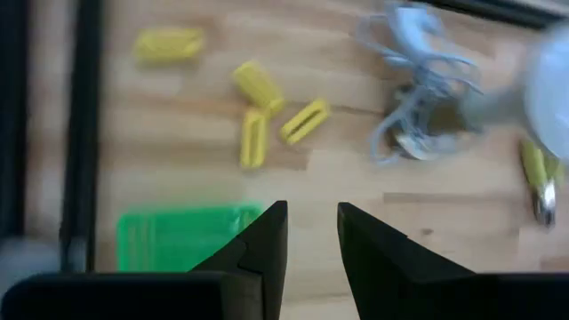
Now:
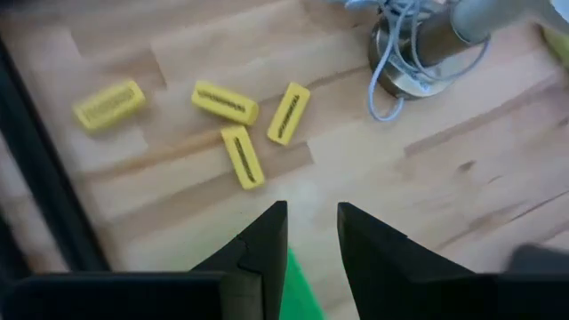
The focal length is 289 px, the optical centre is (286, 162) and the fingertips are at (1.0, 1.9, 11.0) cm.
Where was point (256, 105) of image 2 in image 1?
[282, 103]
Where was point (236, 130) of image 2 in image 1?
[258, 115]
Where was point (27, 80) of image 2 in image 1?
out of view
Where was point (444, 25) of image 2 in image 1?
[453, 108]
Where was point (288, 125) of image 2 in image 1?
[299, 131]
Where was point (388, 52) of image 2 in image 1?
[402, 110]
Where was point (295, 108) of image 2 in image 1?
[312, 119]
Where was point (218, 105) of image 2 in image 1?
[250, 88]
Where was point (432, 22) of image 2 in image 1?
[447, 103]
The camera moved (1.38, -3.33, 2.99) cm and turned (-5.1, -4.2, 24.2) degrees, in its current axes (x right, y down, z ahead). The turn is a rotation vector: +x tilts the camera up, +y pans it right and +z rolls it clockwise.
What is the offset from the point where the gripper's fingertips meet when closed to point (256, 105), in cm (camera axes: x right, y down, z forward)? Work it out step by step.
Same point in image 1: (282, 103)
Lens distortion: small
Without the rotation = (282, 103) rotated by (5.1, 4.2, -24.2) degrees = (273, 79)
Parallax in y = 79 - 105 = -26 px
Pixels from centre = 79 - 162 = -83 px
Depth = (focal length × move down - pixels from centre × move ahead) / parallax = (289 × (-3.33) - (-83) × 2.99) / (-26) = (-962.37 - (-248.17)) / (-26) = -714.2 / (-26) = 27.5 cm
Right of the camera = (x - centre x) × depth / focal length = (256 - 286) × 27.5 / 289 = -2.9 cm
Down from the camera = (y - centre y) × depth / focal length = (105 - 162) × 27.5 / 289 = -5.4 cm
Offset = (right, down, depth) - fingertips = (-2.9, -5.4, 27.5) - (1.0, 1.9, 11.0) = (-3.9, -7.3, 16.5) cm
Between the fingers? no
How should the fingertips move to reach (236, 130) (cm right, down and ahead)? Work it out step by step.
Same point in image 1: (258, 115)
Lens distortion: small
Without the rotation = (258, 115) rotated by (5.1, 4.2, -24.2) degrees = (256, 101)
Parallax in y = 101 - 130 = -29 px
Pixels from centre = 101 - 162 = -61 px
Depth = (focal length × move down - pixels from centre × move ahead) / parallax = (289 × (-3.33) - (-61) × 2.99) / (-29) = (-962.37 - (-182.39)) / (-29) = -779.98 / (-29) = 26.9 cm
Right of the camera = (x - centre x) × depth / focal length = (236 - 286) × 26.9 / 289 = -4.7 cm
Down from the camera = (y - centre y) × depth / focal length = (130 - 162) × 26.9 / 289 = -3.0 cm
Offset = (right, down, depth) - fingertips = (-4.7, -3.0, 26.9) - (1.0, 1.9, 11.0) = (-5.7, -4.9, 15.9) cm
Between the fingers? no
